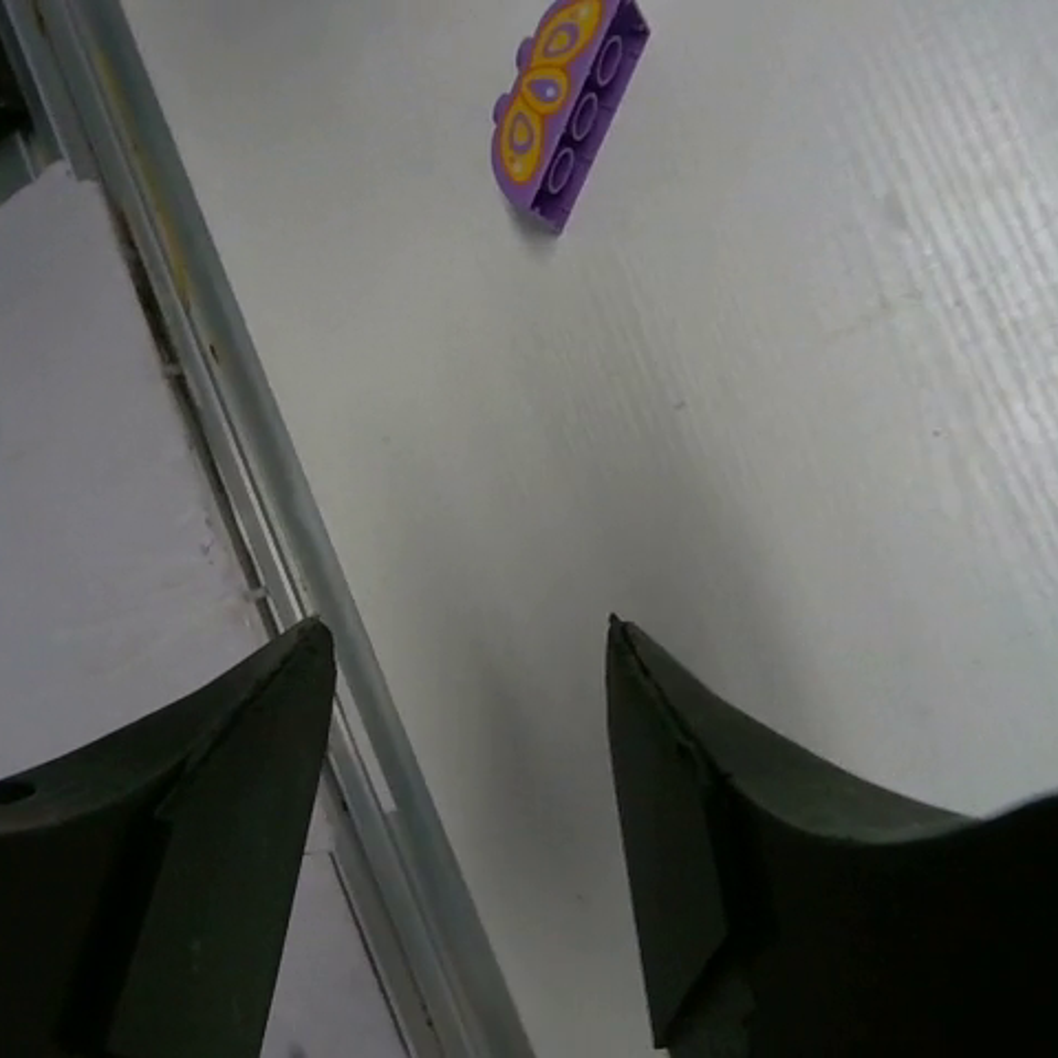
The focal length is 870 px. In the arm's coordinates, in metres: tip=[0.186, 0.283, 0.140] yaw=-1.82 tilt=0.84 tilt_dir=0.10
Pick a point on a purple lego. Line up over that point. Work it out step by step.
Purple lego: pixel (580, 56)
Where the gripper would land: (636, 550)
Error right in the image ≈ -0.010 m
Error up in the image ≈ 0.136 m
Image right, in the arm's axes = (cos(yaw), sin(yaw)) = (cos(-1.82), sin(-1.82)) = (-0.247, -0.969)
Image up, in the arm's axes = (-sin(yaw), cos(yaw)) = (0.969, -0.247)
Move = error right * image right + error up * image up = -0.010 * (-0.247, -0.969) + 0.136 * (0.969, -0.247) = (0.134, -0.024) m
Target = tip + move = (0.186, 0.283) + (0.134, -0.024) = (0.320, 0.259) m
Length of the move = sqrt(0.134^2 + (-0.024)^2) = 0.136 m
Lined up already (within 0.02 m)? 0.136 >= 0.02, so no
